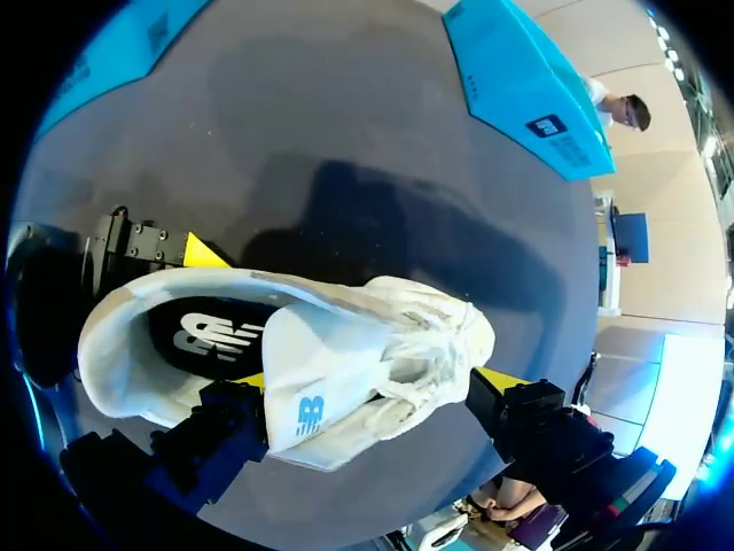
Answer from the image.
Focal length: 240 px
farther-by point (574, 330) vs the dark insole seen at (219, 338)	33 cm
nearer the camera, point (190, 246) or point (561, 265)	point (190, 246)
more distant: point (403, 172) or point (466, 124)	point (466, 124)
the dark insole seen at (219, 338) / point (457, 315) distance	16 cm
